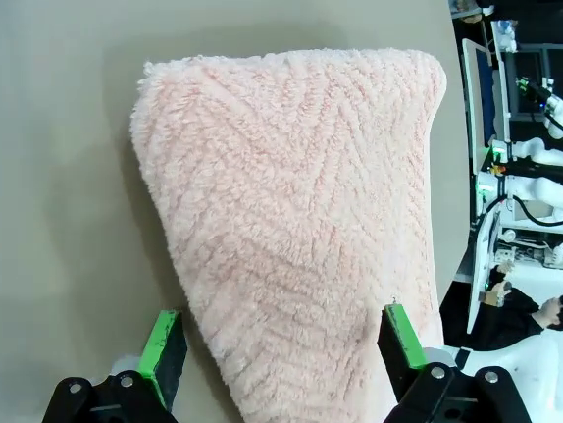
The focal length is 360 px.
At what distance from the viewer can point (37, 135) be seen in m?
0.10

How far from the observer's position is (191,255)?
0.372ft

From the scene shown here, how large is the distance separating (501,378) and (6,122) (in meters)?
0.18

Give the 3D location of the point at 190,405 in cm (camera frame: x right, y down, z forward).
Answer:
(-4.6, 9.7, 15.7)

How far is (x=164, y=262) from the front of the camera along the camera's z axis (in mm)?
144

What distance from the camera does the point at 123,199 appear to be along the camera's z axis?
12.8cm

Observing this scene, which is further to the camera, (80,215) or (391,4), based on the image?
(391,4)

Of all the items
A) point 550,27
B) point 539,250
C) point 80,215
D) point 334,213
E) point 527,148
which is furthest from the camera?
point 539,250

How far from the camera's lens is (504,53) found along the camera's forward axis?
9.827 feet

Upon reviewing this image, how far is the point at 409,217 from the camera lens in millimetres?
205

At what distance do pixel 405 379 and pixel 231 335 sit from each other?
6.3cm

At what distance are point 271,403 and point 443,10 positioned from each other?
66.2 centimetres

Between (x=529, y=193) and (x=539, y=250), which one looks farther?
(x=539, y=250)

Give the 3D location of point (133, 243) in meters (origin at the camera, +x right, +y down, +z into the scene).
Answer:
(-0.058, 0.013, 0.132)

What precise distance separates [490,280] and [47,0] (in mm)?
2352

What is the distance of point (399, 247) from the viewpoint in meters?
0.19

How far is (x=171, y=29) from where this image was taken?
0.14 metres
